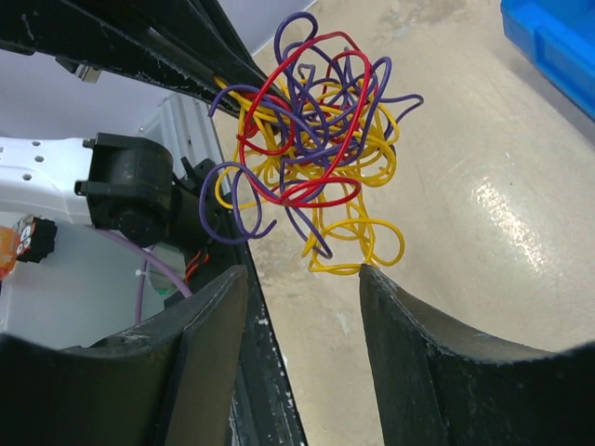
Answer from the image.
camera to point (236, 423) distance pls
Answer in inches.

13.0 in

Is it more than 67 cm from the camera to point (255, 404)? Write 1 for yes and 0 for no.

0

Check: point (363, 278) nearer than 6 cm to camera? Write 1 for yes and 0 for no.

0

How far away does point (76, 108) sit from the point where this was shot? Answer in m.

0.566 m

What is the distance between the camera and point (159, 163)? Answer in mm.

334 mm

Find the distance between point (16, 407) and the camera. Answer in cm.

3.5 cm

